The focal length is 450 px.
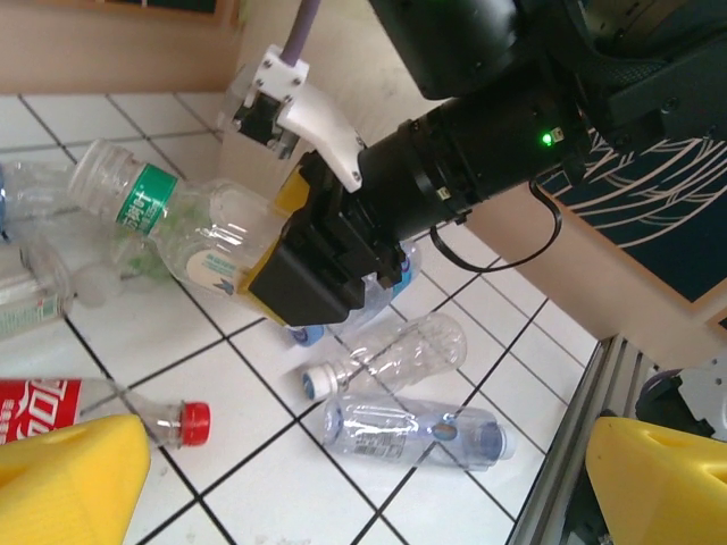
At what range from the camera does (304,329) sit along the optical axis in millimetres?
408

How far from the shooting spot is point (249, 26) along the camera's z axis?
0.415 m

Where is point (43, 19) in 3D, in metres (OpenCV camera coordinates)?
(-0.355, -0.285, 0.498)

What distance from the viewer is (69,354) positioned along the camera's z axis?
13.48 inches

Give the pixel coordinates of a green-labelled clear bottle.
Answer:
(210, 221)

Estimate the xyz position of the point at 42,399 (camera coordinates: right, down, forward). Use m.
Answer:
(-0.184, 0.072, 0.257)

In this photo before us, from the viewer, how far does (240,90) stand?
20.7 centimetres

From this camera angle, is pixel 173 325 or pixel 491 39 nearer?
pixel 491 39

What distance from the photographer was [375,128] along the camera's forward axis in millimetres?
415

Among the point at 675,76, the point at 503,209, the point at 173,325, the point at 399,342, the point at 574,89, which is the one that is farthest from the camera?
the point at 503,209

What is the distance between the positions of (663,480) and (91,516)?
96 millimetres

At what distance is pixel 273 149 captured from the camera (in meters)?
0.225

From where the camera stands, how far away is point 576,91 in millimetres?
198

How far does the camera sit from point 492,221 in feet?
2.659

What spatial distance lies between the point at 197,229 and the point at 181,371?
0.169 metres

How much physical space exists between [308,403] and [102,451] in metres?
0.334

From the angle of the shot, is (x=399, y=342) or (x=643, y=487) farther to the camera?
(x=399, y=342)

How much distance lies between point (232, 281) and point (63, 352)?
181 mm
